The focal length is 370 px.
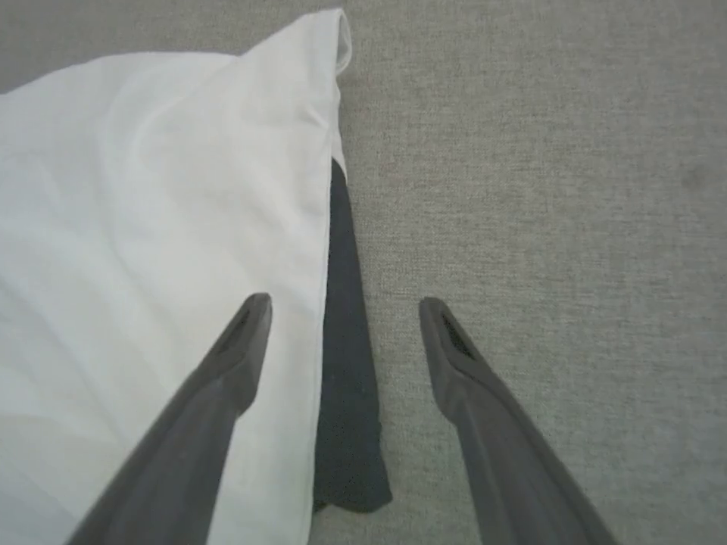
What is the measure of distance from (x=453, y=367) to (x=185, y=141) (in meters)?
0.143

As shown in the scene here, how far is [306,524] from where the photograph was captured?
124 millimetres

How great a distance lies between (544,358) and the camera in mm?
128

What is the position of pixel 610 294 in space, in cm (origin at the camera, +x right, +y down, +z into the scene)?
(8.1, 0.7, 12.9)

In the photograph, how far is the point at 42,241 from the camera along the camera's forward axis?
0.509ft

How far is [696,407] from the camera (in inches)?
4.68

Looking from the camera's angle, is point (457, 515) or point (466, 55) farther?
point (466, 55)

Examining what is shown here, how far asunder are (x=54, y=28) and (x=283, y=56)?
0.203 m

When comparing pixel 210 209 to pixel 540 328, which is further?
pixel 210 209

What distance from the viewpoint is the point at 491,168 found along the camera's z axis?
0.479 ft

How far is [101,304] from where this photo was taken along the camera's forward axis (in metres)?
0.150

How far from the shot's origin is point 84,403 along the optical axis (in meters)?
0.147

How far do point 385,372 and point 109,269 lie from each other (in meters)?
0.125

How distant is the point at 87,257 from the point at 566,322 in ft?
0.630

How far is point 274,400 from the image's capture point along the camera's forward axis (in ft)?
0.434

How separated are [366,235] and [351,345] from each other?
43mm

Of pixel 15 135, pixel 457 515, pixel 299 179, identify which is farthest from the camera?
pixel 15 135

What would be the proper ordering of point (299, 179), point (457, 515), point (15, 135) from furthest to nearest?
point (15, 135), point (299, 179), point (457, 515)

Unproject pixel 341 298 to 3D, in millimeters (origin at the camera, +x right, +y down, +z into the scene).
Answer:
(-8, 10, 136)

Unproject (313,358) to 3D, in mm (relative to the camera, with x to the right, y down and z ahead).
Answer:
(-18, 31, 132)

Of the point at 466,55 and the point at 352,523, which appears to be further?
the point at 466,55

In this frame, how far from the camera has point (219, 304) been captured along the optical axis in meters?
0.145

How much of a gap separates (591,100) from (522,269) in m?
0.075
